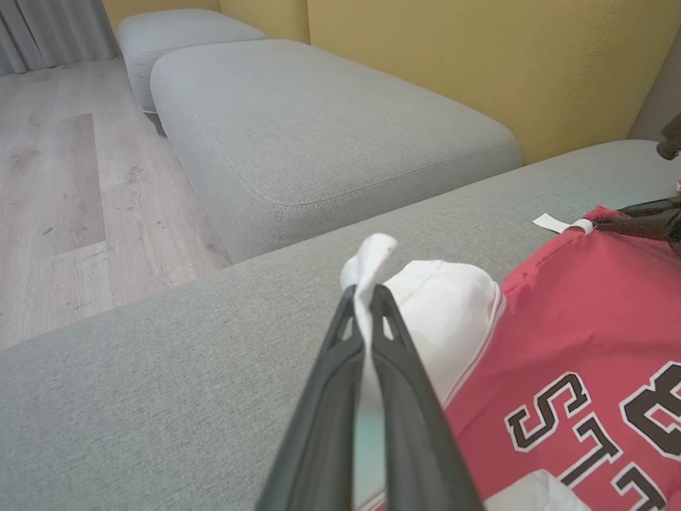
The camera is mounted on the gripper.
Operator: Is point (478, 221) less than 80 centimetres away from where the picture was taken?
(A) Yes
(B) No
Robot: A
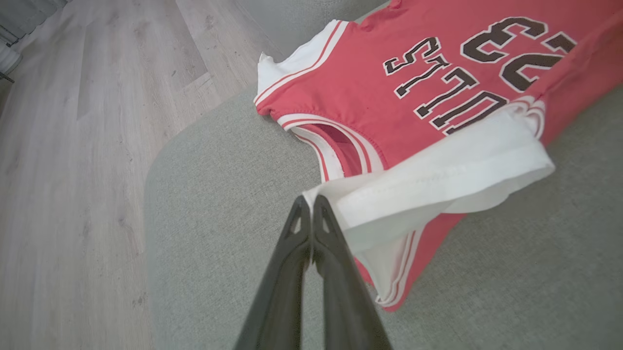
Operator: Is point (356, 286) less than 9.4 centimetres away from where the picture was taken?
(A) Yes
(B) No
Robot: A
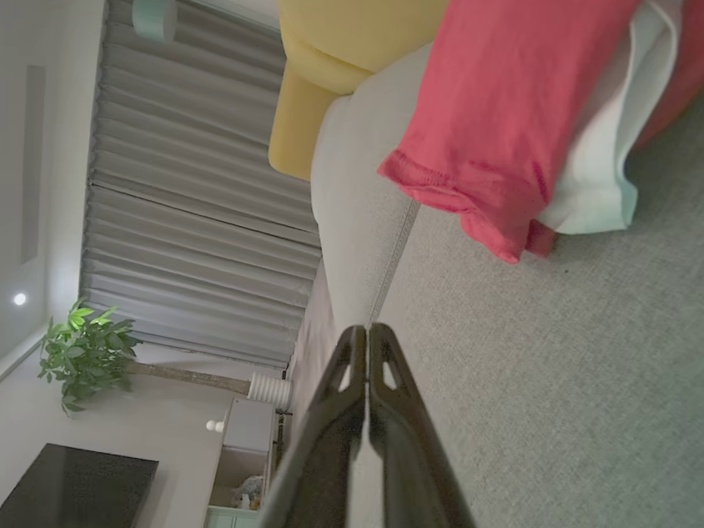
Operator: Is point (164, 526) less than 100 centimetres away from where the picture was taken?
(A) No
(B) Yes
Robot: A
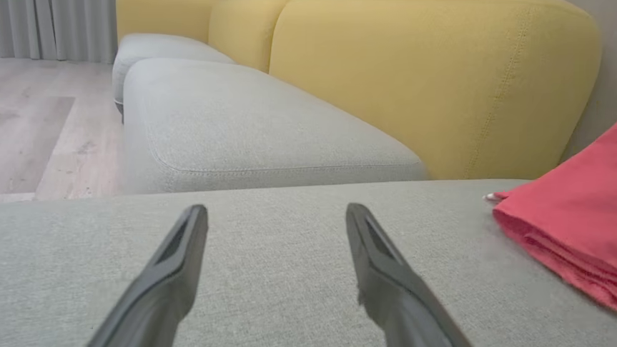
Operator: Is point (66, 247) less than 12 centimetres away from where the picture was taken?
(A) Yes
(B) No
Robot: B
